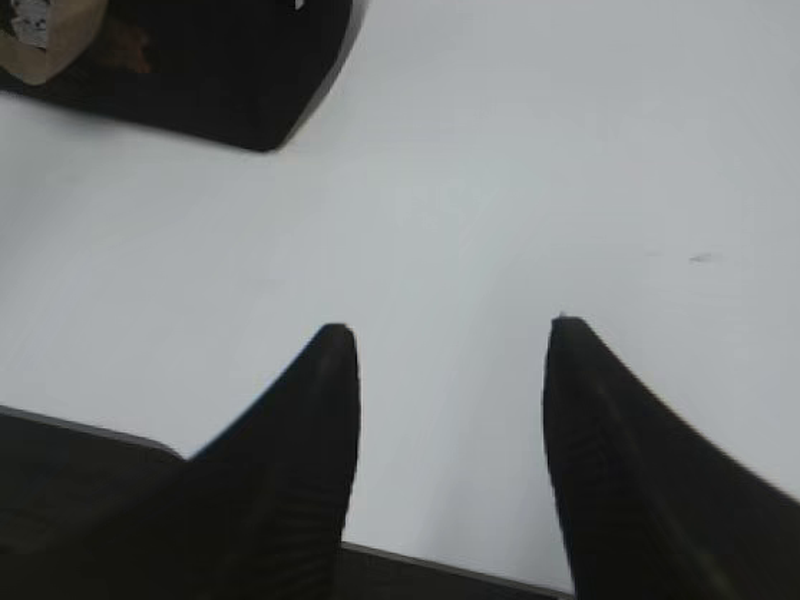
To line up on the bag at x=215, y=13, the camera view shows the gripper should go up.
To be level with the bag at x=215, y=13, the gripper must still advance 10 inches.
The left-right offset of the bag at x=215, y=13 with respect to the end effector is 4 inches to the left.
